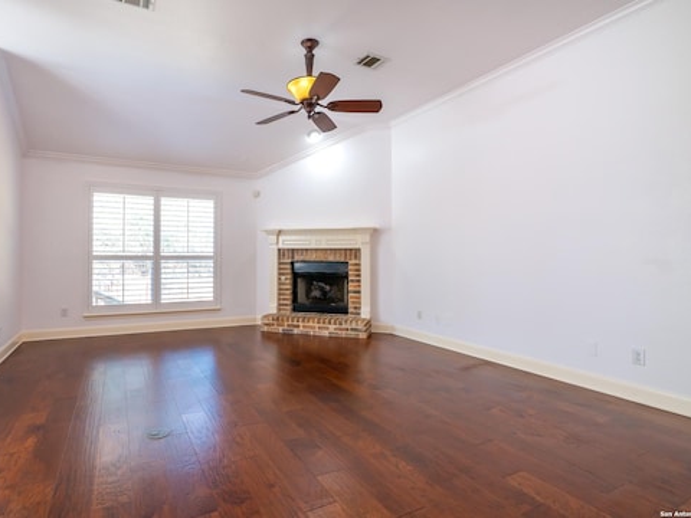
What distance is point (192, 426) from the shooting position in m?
2.27

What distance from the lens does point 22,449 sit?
1872 mm

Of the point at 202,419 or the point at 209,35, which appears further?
the point at 209,35

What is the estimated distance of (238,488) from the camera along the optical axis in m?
1.67

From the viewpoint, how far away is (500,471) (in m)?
1.97

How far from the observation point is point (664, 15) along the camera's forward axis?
9.46ft

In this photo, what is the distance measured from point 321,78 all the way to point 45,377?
351 centimetres

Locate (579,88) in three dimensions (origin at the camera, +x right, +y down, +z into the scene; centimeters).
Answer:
(192, -142, 334)

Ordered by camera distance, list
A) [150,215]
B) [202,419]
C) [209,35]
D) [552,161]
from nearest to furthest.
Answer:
1. [202,419]
2. [209,35]
3. [552,161]
4. [150,215]

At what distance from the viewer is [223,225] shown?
598 centimetres

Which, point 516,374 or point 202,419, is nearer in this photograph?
point 202,419

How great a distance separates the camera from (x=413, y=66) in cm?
365

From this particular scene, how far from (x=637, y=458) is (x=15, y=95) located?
229 inches

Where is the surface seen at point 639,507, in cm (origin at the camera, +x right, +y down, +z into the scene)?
(124, 106, 175)

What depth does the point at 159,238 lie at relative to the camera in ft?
17.6

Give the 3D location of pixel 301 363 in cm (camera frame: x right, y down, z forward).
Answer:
(-48, 108, 380)

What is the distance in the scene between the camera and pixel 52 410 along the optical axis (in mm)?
2384

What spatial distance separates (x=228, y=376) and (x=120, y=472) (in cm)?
158

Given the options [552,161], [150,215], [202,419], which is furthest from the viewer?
[150,215]

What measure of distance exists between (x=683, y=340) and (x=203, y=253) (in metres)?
5.52

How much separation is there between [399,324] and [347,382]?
2061 millimetres

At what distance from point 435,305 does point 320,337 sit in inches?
62.8

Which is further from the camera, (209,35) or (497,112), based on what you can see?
(497,112)
